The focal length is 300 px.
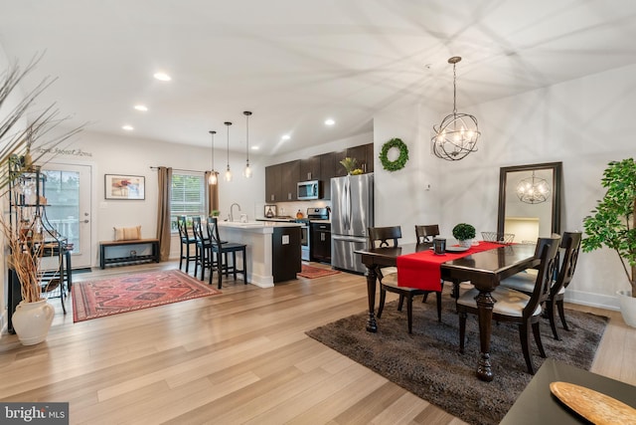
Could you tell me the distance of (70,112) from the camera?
4.67 metres

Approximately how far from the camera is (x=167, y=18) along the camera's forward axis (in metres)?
2.46

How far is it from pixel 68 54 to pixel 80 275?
3843 mm

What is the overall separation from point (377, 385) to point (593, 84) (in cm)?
418

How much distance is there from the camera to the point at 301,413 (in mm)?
1740

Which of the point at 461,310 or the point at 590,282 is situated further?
the point at 590,282

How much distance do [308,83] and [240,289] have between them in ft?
9.54

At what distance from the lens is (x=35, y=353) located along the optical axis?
244 cm

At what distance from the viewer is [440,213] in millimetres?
4938

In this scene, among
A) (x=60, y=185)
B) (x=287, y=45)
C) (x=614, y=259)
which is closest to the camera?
(x=287, y=45)

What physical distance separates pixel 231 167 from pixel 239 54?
4.99 metres

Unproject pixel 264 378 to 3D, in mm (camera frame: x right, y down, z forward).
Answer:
(-365, 1139, 2078)

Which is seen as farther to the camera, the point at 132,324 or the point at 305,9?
the point at 132,324

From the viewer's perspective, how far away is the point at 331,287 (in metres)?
4.39

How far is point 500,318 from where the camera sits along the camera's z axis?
2148mm

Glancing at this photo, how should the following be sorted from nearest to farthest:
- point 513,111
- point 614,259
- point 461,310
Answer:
point 461,310 < point 614,259 < point 513,111

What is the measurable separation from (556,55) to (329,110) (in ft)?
9.27

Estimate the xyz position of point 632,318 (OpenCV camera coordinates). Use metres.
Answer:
(3.03, 1.02, 2.91)

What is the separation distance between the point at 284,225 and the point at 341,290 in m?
1.34

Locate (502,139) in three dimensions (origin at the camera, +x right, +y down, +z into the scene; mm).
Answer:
(2597, -1022, 4266)

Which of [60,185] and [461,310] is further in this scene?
[60,185]

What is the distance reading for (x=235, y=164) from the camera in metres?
7.84

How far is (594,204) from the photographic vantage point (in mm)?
3562
